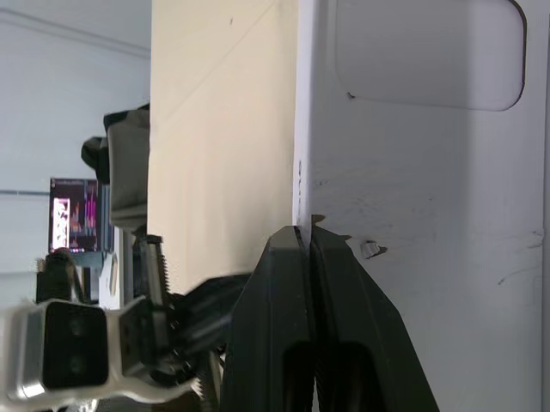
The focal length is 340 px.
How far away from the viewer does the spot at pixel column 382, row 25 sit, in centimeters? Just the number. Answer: 10.6
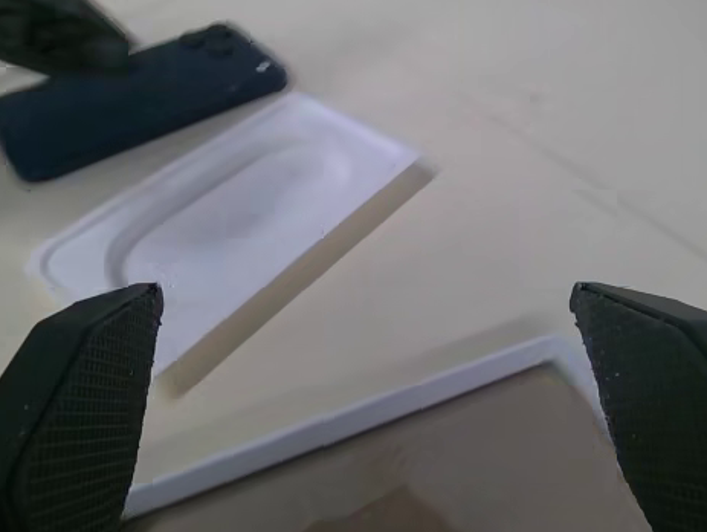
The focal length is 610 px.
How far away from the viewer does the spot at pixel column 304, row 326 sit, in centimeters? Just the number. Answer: 22.6
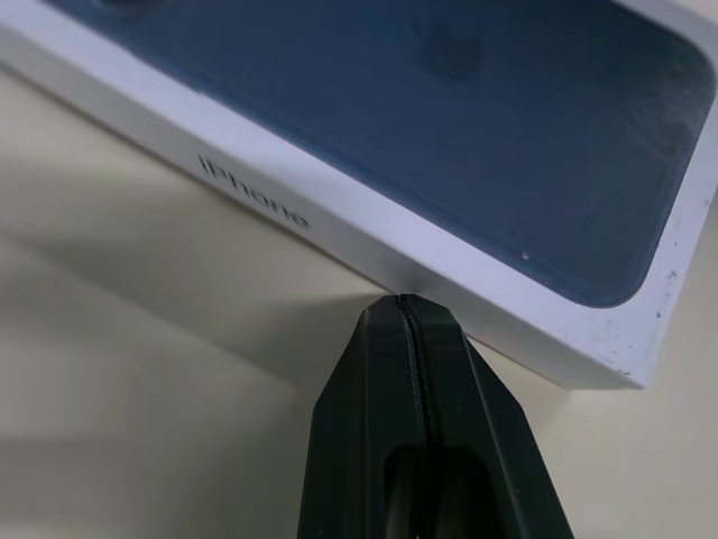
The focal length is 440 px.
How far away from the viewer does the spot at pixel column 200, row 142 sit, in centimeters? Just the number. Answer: 8.3
